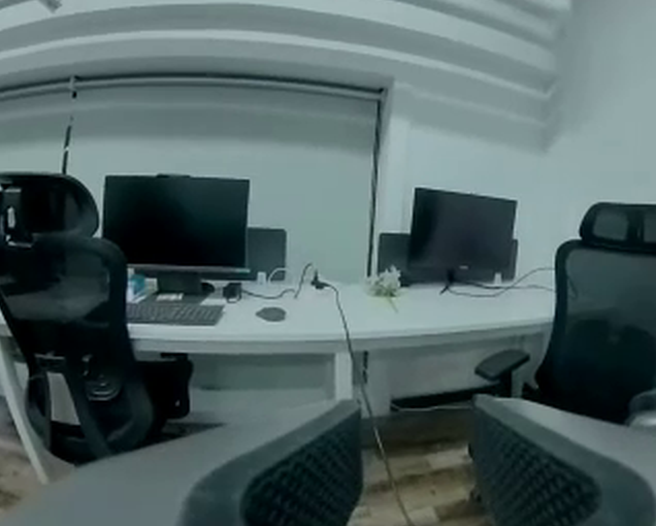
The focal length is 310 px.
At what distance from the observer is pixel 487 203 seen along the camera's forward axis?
1.34 metres

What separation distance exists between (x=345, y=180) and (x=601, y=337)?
1.38 metres

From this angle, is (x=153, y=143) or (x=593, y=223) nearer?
(x=593, y=223)

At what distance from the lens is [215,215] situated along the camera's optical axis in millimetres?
1084

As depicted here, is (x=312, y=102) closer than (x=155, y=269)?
No

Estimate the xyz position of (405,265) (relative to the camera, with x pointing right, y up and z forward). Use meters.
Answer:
(0.363, -0.011, 1.443)

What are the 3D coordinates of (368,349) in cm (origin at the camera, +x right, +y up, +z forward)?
(11.3, -25.8, 90.6)

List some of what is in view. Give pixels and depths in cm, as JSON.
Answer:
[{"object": "mouse", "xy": [275, 312], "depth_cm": 97.9}]

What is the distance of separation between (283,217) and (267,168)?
27.0 cm

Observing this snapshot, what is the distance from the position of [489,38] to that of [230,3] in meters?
1.29

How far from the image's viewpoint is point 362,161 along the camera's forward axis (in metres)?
1.63

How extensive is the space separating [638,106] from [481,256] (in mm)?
1076

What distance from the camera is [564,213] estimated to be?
139.1 centimetres

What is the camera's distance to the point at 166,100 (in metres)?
1.52

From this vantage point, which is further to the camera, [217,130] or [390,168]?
[217,130]

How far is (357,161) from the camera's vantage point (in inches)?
64.12

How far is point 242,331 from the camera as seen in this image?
0.88 meters

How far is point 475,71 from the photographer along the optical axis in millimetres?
1403
